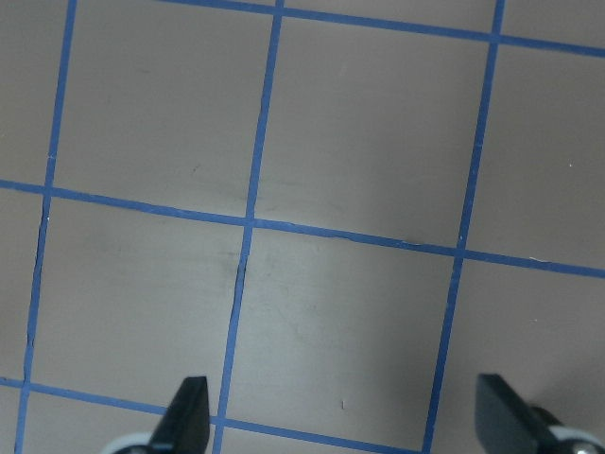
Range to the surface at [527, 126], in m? 0.482 meters.
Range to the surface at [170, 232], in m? 0.509 meters.
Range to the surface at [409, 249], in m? 0.495 meters.
